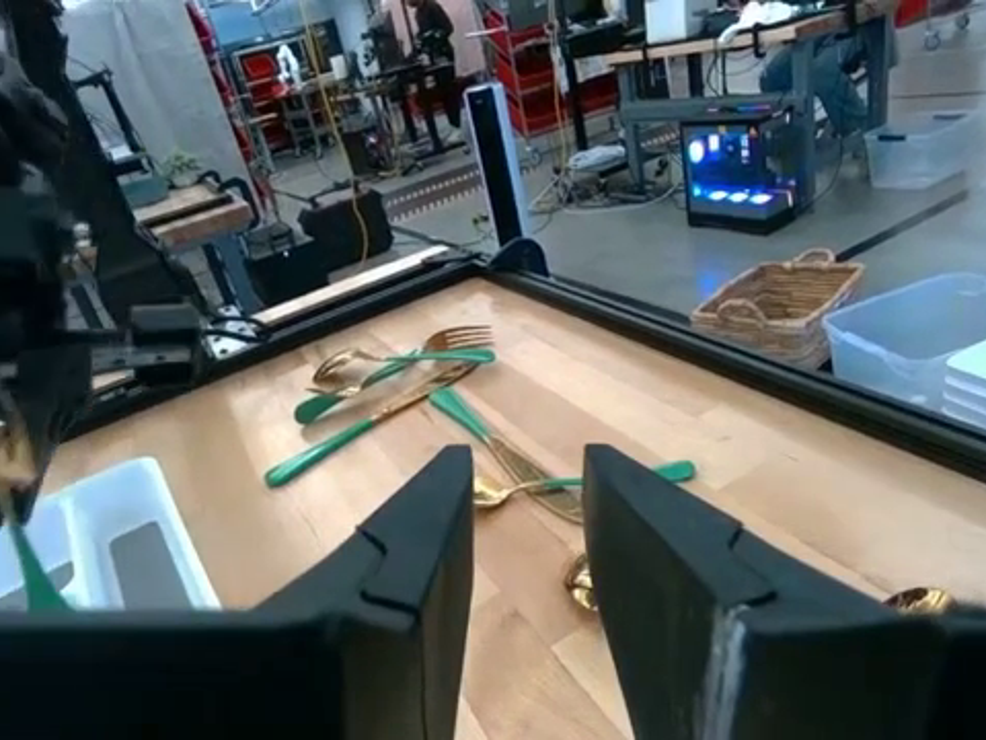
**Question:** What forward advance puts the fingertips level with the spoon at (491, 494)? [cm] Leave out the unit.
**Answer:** 28.8

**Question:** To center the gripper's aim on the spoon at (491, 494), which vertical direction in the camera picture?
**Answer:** down

